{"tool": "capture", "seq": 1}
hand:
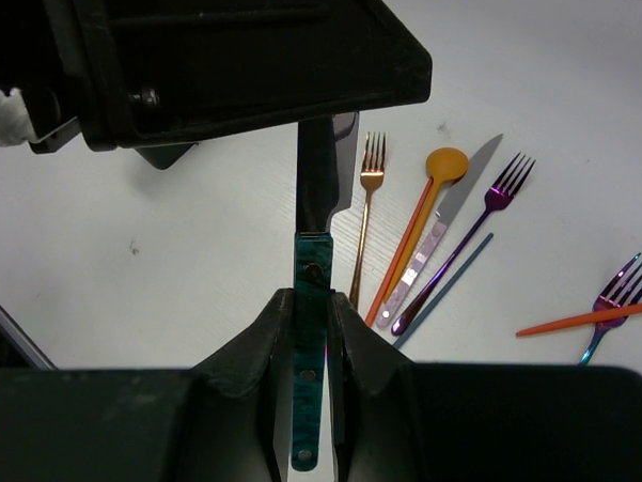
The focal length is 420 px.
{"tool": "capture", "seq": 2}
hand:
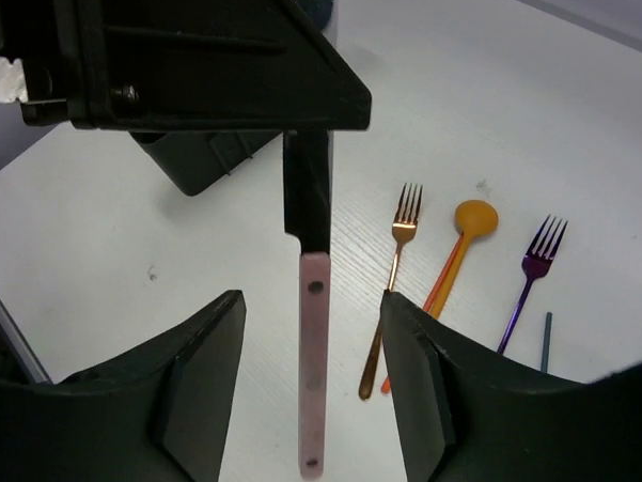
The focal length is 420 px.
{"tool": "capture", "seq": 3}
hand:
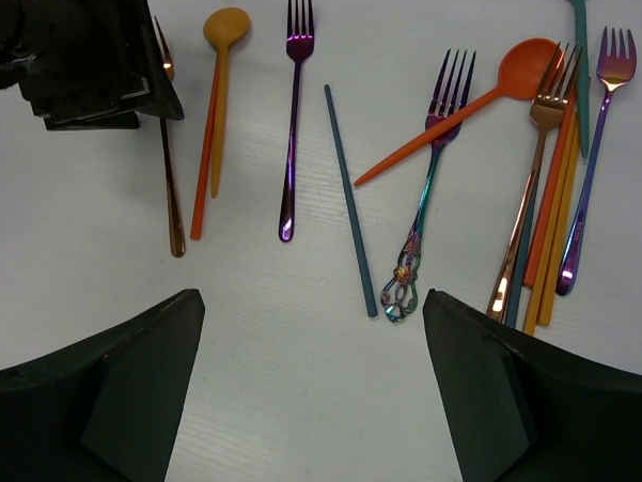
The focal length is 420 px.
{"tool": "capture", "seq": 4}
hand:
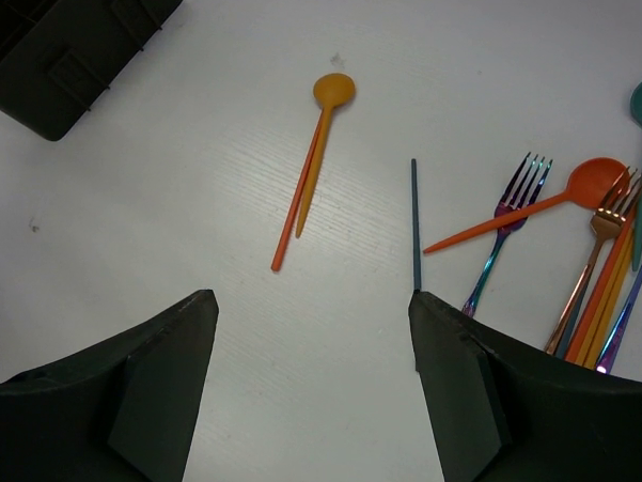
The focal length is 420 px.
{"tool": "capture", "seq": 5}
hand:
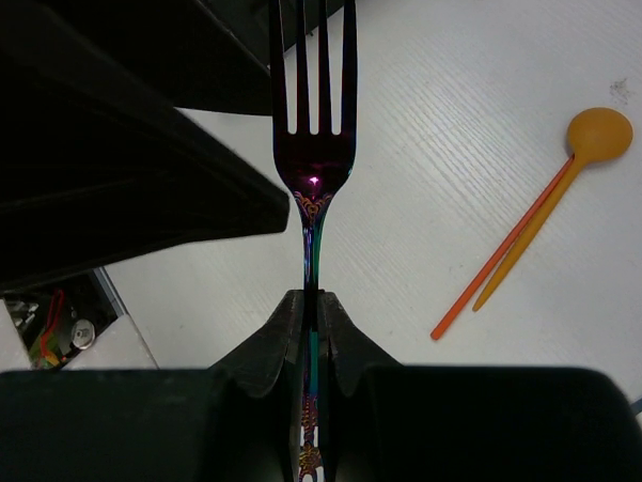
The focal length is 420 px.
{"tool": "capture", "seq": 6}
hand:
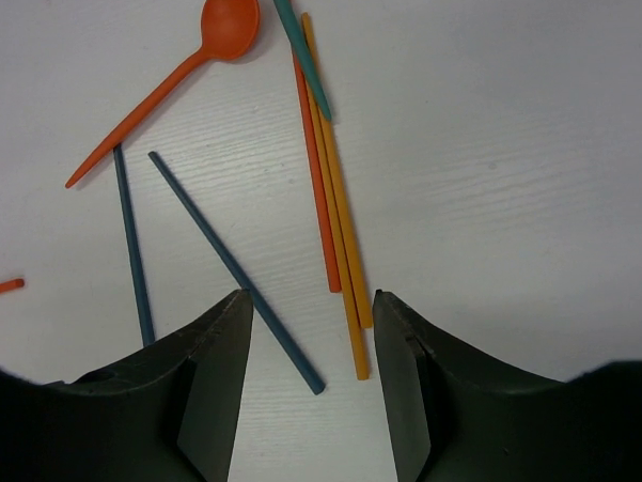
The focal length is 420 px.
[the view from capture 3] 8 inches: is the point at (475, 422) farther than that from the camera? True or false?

False

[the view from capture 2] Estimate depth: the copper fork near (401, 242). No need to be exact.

It's roughly 16 inches from the lens.

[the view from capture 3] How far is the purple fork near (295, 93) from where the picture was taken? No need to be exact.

13 inches, roughly.

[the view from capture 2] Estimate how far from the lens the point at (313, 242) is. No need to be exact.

6 inches from the camera.

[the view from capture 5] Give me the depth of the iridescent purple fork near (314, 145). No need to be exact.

About 5 inches from the camera.

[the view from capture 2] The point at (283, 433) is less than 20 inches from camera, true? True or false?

True

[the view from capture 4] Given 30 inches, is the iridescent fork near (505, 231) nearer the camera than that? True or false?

True

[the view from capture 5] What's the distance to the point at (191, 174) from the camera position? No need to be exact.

That's 4 inches.

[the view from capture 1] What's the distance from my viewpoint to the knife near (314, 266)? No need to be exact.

It's roughly 5 inches from the lens.

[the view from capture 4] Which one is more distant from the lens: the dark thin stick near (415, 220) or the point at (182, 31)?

The point at (182, 31), by depth.

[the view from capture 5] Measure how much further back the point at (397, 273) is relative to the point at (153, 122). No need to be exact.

10 inches farther.

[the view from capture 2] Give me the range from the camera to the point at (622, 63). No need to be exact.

The camera is 19 inches from the point at (622, 63).

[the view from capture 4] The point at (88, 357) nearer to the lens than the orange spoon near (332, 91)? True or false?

True

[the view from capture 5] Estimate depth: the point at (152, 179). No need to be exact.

Somewhere near 4 inches.

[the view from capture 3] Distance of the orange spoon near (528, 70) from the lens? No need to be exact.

Somewhere near 12 inches.

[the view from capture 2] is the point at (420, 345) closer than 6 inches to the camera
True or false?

True

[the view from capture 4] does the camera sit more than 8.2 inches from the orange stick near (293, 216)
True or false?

True

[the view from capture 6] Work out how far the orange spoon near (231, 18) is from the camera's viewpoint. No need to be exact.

It's roughly 9 inches from the lens.

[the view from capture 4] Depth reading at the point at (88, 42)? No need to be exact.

About 16 inches from the camera.

